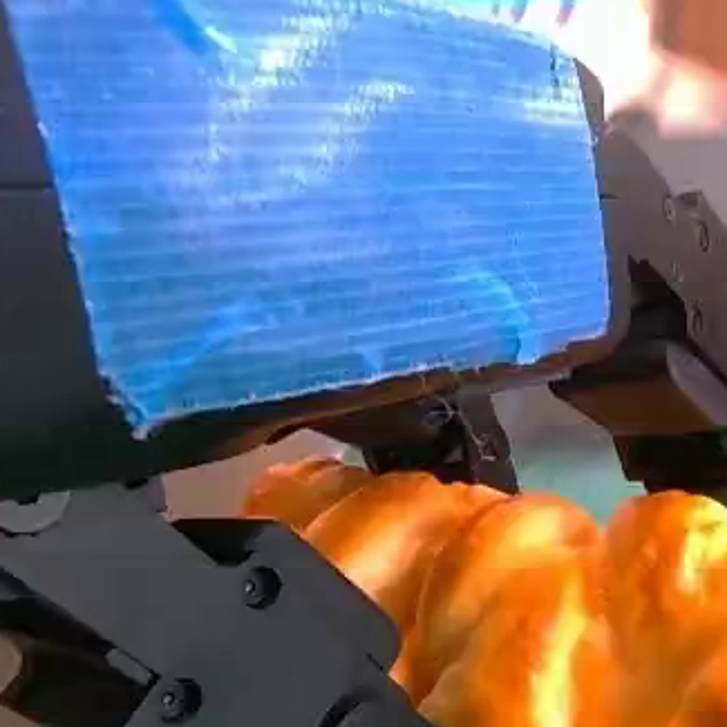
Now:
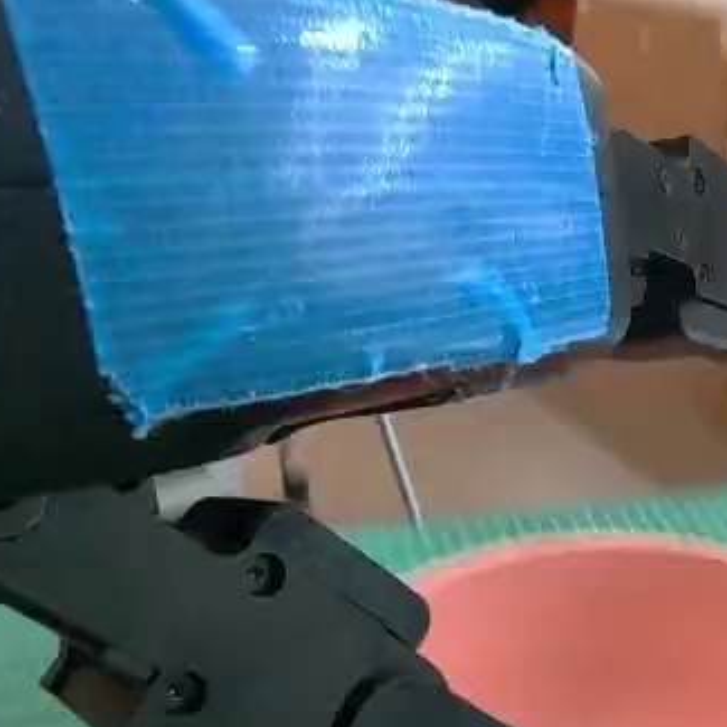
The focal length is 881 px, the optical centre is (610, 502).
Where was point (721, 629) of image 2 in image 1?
out of view
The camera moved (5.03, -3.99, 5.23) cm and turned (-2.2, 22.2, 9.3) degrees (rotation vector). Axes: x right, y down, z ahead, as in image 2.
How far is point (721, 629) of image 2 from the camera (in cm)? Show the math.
In image 1: out of view, so can't triangulate
Depth by eye ≈ 29.7 cm
